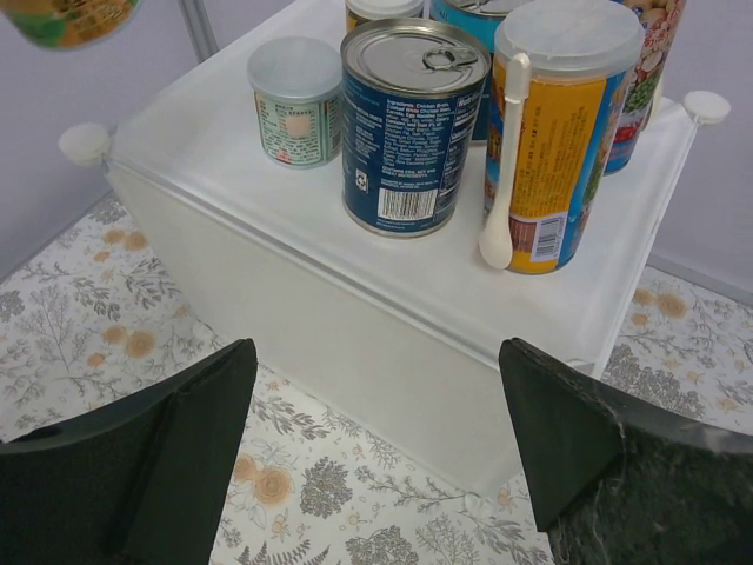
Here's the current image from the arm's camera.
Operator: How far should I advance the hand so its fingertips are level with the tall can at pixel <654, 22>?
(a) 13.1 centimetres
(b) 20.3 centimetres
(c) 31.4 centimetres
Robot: b
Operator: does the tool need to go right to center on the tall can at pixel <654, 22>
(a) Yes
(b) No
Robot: a
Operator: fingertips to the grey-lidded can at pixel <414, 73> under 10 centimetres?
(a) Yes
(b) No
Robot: b
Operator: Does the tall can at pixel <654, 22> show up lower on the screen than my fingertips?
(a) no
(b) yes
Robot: a
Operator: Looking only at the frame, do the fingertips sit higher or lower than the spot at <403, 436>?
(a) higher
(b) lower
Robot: a
